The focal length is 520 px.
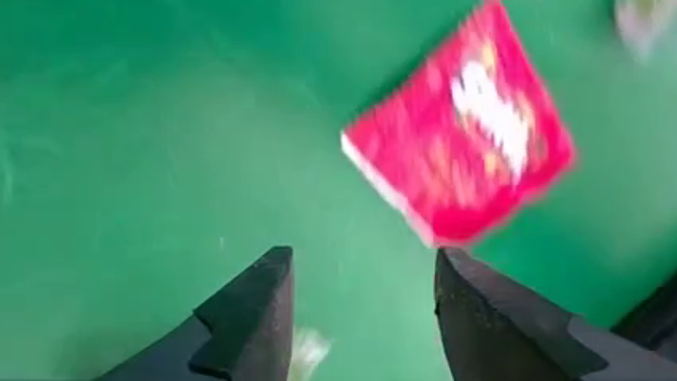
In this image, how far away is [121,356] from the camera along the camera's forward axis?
0.194 metres

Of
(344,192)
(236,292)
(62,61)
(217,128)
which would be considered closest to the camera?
(236,292)

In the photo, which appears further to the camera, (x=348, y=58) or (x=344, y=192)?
(x=344, y=192)

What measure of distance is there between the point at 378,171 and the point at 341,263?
0.141 ft

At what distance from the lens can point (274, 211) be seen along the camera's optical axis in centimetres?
18.9

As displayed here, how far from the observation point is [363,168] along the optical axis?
0.193 metres

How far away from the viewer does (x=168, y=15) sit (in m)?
0.145

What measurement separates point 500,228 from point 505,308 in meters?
0.168

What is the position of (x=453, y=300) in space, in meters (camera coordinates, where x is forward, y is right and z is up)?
(0.094, 0.021, -0.020)

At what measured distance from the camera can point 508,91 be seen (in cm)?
19.5

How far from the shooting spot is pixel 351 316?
0.753ft

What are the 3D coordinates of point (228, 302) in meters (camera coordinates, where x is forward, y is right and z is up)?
(0.079, -0.017, -0.017)

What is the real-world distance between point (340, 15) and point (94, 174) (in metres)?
0.091

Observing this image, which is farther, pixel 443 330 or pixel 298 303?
pixel 298 303

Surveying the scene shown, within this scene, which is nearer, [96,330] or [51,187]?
[51,187]

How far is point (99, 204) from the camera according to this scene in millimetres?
163

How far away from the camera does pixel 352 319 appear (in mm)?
231

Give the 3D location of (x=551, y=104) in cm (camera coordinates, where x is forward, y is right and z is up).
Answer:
(20.7, 8.5, 3.4)

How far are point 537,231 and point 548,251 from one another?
1.7cm

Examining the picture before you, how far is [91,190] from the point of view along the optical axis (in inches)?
6.32

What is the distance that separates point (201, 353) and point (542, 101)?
0.589 feet

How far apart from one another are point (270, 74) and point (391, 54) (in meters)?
0.042

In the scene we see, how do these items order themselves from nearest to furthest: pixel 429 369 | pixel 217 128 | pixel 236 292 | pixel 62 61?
1. pixel 236 292
2. pixel 62 61
3. pixel 217 128
4. pixel 429 369
